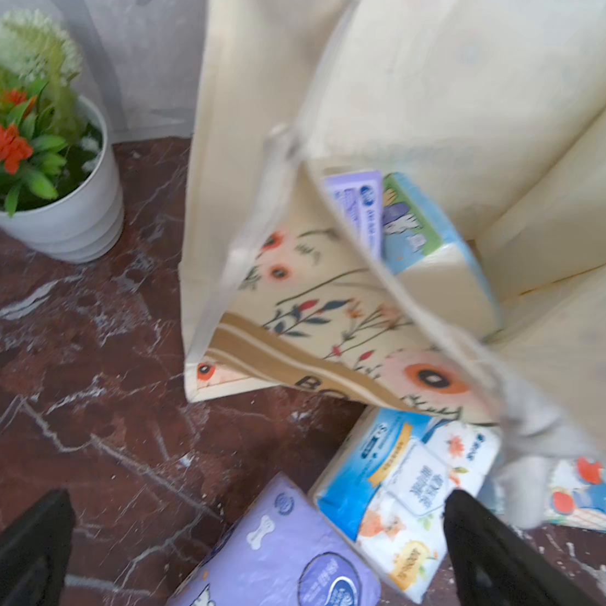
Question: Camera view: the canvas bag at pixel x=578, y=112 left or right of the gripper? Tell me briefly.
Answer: Right, no doubt.

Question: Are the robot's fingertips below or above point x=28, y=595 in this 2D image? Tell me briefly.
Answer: In the 2D image, the robot's fingertips are above point x=28, y=595.

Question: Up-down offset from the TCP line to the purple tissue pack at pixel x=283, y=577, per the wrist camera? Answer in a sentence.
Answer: Jog 19.0 cm down.

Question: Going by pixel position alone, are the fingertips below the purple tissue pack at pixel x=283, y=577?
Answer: No.

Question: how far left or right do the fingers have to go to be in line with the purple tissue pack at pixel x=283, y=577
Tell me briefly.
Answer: About 1.6 cm right, I think.

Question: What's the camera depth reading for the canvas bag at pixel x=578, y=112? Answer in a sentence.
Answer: The camera is 26.3 cm from the canvas bag at pixel x=578, y=112.

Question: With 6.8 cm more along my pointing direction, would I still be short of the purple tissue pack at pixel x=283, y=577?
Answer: yes

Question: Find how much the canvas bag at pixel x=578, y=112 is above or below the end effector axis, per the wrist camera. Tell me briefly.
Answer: Should be 8.4 cm up.

